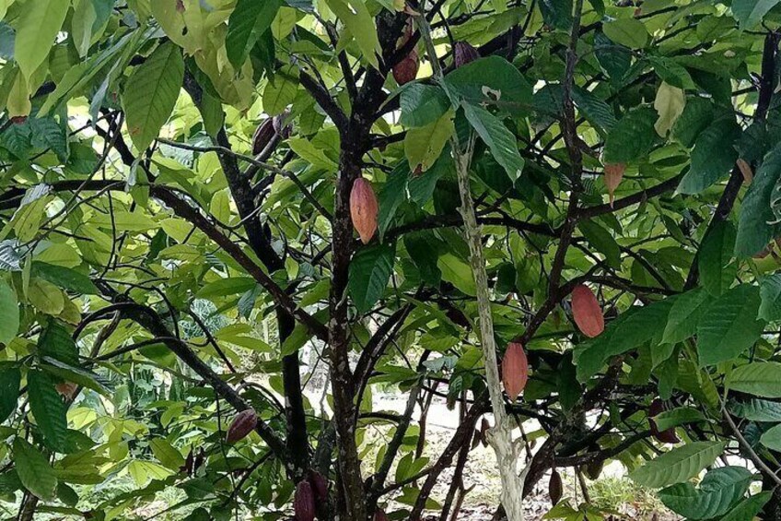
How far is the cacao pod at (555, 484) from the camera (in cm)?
503.2
